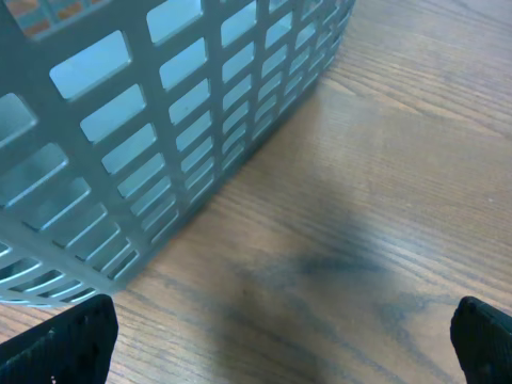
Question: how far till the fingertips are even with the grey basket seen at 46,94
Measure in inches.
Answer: 1.2

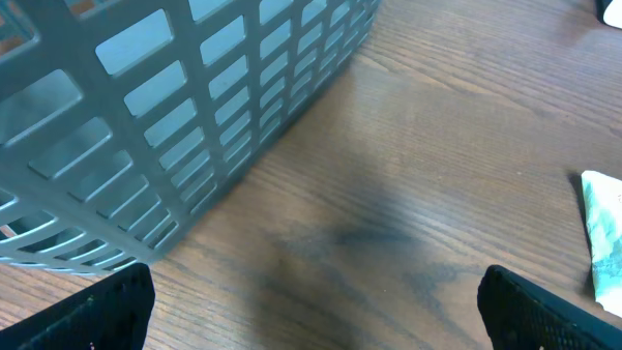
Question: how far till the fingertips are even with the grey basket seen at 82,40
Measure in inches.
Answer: 1.1

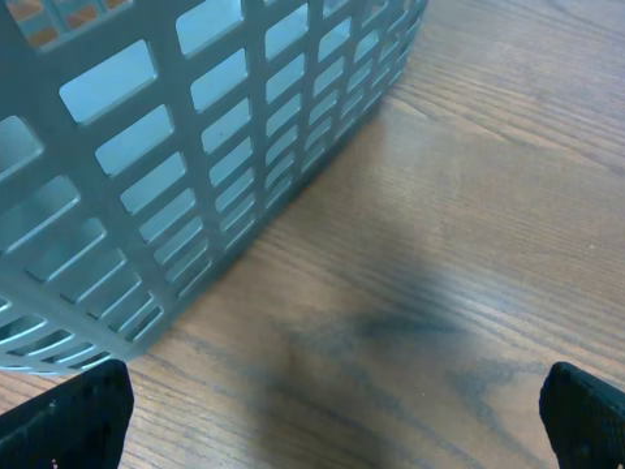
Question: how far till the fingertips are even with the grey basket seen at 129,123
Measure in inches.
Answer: 2.0

